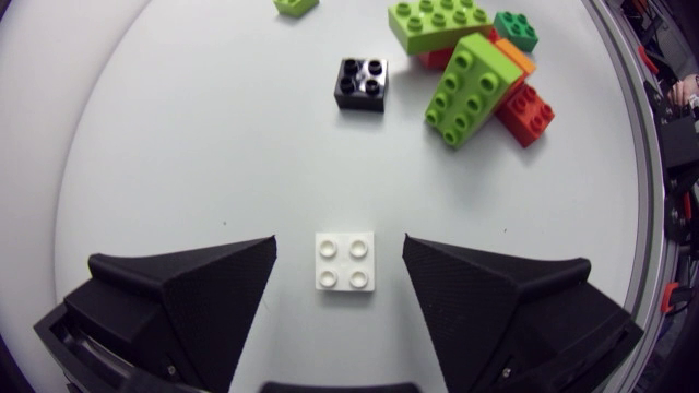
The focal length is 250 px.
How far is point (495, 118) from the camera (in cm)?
14.3
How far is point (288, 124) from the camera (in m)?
0.171
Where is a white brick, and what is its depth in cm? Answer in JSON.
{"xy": [344, 260], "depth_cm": 12.2}
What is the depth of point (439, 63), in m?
0.147
